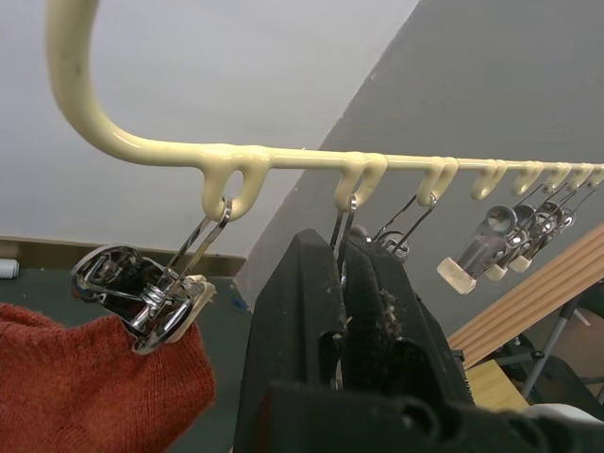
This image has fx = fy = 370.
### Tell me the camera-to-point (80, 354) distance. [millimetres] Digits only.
122

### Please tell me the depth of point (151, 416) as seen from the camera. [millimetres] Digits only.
127

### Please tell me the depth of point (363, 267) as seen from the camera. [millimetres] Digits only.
82

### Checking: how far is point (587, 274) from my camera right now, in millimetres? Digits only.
431

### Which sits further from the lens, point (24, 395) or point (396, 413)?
point (24, 395)

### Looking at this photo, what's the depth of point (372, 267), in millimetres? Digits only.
81

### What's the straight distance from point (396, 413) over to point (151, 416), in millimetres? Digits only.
107

